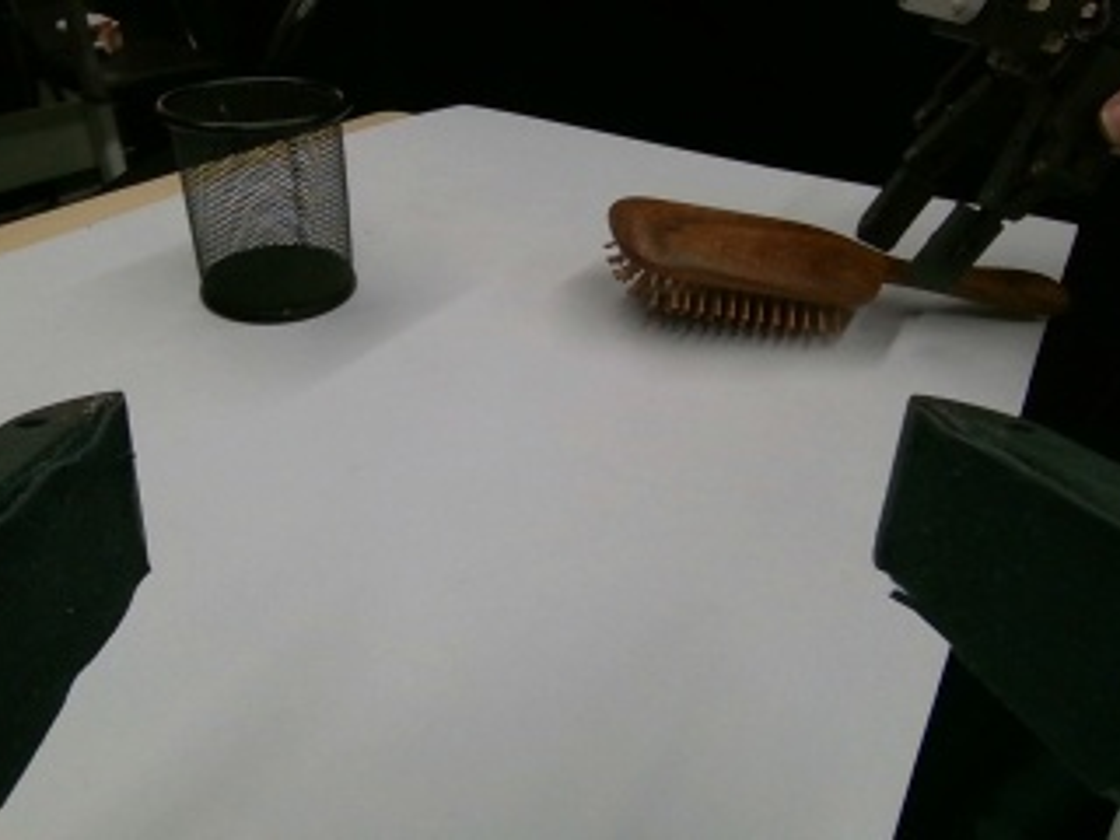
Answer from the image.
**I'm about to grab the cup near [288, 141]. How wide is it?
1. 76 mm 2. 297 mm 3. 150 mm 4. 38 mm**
1

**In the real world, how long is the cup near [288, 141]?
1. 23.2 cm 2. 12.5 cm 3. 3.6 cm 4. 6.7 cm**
2

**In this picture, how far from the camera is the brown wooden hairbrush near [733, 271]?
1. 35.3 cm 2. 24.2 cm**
1

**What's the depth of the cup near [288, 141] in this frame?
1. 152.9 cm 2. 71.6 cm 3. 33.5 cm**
3

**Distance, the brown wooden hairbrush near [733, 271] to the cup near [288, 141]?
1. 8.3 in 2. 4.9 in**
1

